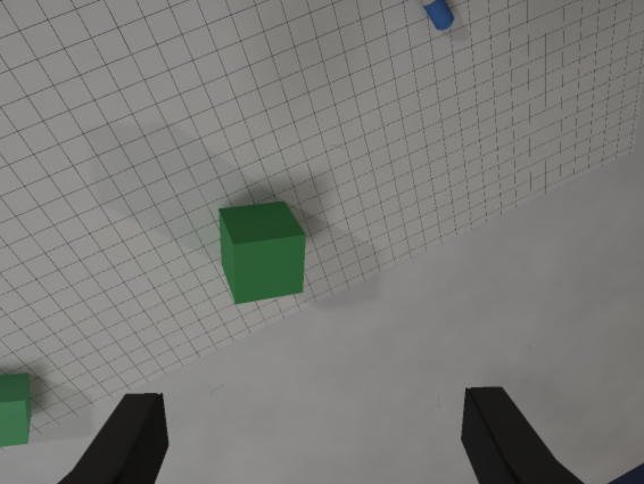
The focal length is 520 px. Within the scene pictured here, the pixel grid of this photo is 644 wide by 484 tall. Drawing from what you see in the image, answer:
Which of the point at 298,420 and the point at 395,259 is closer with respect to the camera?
the point at 395,259

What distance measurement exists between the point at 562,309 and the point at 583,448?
225 millimetres

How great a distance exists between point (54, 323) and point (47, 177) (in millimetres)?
72

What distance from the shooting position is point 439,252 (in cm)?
29.6

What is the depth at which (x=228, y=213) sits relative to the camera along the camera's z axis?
22.8 cm

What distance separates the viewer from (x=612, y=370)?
44.6 centimetres

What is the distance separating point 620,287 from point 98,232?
35.4 cm

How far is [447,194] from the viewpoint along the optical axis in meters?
0.275

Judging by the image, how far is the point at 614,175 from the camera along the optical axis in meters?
0.314

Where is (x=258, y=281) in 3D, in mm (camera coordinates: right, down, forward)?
(-27, 17, 222)

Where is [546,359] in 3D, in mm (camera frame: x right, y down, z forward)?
(172, 89, 398)

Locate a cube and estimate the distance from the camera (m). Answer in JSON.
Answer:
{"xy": [262, 251], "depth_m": 0.214}

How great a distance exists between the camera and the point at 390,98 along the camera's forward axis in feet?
0.764

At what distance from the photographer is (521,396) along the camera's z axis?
41.5 cm

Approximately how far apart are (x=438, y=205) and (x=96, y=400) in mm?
204

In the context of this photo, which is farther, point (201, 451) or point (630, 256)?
point (630, 256)

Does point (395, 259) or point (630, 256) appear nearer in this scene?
point (395, 259)

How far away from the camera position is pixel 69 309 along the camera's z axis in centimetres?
23.2
